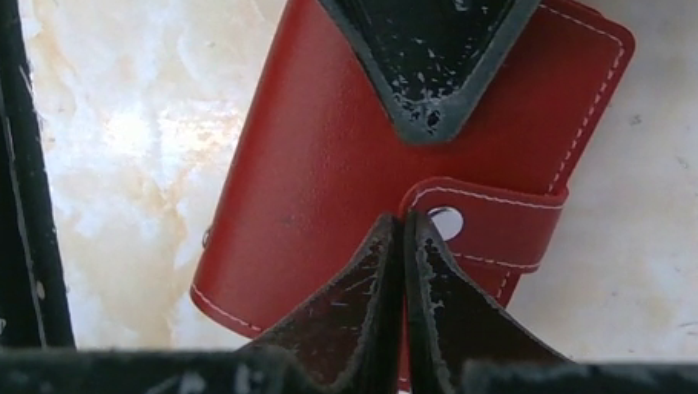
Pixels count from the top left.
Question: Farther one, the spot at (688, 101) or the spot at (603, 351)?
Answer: spot at (603, 351)

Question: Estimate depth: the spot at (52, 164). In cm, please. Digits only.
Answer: 18.4

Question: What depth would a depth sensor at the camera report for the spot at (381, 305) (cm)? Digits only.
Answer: 9.5

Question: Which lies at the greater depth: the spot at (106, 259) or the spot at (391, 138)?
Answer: spot at (106, 259)

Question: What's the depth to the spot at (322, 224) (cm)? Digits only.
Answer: 15.8

